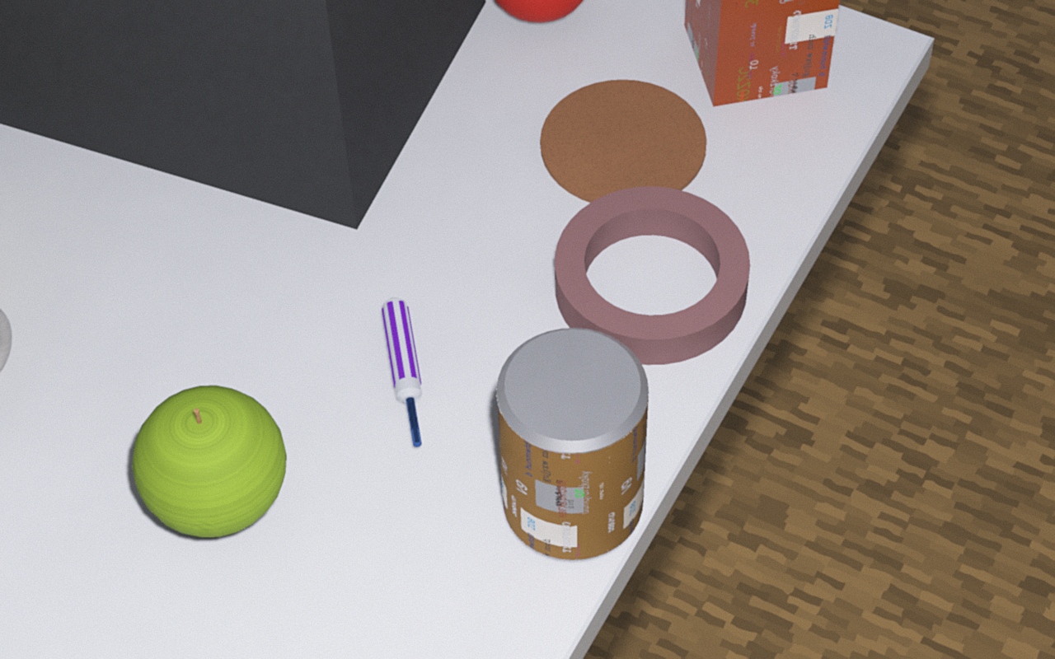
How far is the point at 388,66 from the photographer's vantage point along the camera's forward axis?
3.815ft

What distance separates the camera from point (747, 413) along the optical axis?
7.224ft

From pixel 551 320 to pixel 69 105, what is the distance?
1.035 feet

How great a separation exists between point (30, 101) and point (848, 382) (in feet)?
3.972

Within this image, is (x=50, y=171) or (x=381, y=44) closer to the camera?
(x=381, y=44)

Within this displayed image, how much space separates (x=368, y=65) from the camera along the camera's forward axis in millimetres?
1132

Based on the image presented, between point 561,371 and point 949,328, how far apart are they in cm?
134.8

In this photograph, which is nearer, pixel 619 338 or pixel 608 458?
pixel 608 458

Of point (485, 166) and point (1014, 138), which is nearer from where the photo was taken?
point (485, 166)

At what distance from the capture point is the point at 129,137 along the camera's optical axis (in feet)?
3.958

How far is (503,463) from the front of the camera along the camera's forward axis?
1024mm

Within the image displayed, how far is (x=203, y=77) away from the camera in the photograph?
113.3 cm

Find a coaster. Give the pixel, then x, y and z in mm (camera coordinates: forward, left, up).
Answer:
[622, 139], at (1225, -57, 114)

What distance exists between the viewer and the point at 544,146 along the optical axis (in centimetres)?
122.3

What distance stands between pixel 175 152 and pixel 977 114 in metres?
1.466

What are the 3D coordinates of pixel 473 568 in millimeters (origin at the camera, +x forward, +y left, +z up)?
(1056, 28, -124)

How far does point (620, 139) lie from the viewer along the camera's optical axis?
1.225 meters

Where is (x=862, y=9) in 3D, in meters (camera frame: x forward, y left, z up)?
(2.562, -0.420, 0.401)
